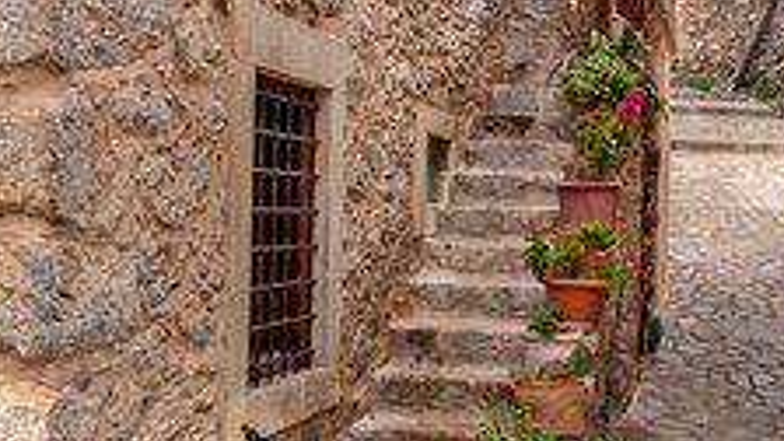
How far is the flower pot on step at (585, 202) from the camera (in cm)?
635.9
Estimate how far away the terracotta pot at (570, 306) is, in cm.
564.5
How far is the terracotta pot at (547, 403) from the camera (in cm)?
497.3
